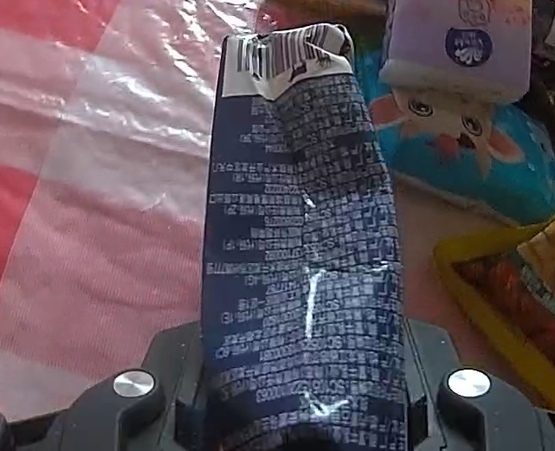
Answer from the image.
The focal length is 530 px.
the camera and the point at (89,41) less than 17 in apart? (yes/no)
yes
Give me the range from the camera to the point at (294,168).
9.9 cm
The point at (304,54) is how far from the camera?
11.2 cm
